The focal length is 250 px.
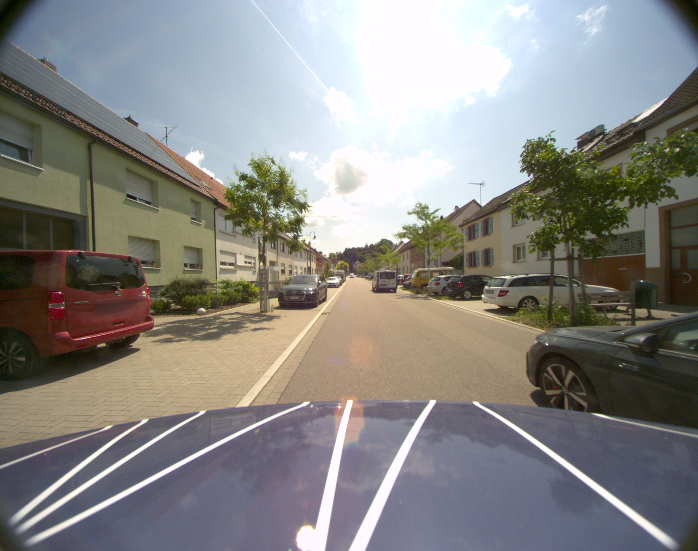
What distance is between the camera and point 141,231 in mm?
11154

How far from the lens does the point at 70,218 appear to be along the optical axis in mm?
8469

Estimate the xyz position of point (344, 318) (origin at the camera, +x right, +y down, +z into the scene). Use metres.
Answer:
(-0.22, 1.59, 9.71)

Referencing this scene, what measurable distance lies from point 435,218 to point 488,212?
332 inches

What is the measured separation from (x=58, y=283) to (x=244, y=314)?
7.15 m

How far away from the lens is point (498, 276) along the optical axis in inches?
855

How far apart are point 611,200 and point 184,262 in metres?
17.9

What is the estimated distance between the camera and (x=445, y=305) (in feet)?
43.8

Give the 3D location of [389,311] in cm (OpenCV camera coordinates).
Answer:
(177, 151, 1110)

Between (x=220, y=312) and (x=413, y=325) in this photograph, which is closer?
(x=413, y=325)

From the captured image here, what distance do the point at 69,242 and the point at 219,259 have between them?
28.7 feet

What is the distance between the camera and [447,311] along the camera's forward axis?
37.0 ft

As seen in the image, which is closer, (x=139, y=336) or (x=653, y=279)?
(x=139, y=336)

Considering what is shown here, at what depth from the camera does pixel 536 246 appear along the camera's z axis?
24.8 ft

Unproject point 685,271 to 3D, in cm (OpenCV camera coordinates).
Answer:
(1284, -25, 940)

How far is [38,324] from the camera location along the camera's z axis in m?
3.41

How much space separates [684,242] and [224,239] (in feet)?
80.0

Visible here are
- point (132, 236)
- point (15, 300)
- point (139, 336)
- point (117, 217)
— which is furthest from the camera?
point (132, 236)

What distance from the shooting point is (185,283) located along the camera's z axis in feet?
36.6

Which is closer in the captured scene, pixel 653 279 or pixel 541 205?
pixel 541 205

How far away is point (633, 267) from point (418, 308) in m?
9.75

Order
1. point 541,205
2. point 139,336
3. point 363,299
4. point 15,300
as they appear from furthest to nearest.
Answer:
point 363,299
point 541,205
point 139,336
point 15,300

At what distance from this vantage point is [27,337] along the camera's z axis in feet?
11.1
